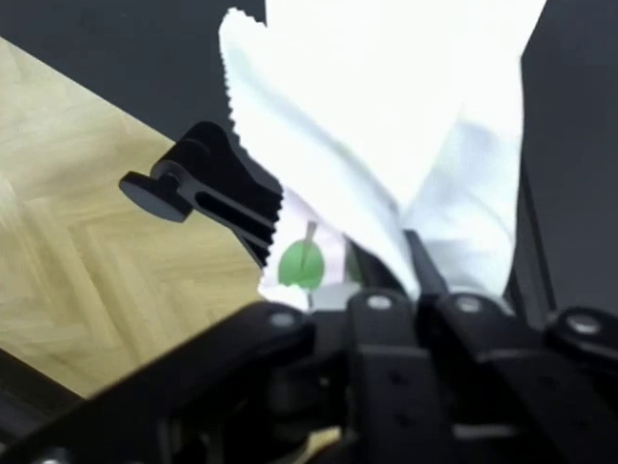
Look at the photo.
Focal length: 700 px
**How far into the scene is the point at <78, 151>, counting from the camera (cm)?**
154.3 cm

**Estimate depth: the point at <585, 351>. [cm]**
11.9 cm

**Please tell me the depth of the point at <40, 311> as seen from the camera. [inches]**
72.5 in

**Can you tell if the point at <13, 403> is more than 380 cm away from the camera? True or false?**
False

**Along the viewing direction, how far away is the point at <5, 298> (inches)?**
72.9 in

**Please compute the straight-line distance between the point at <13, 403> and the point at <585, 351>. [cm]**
204.1 cm

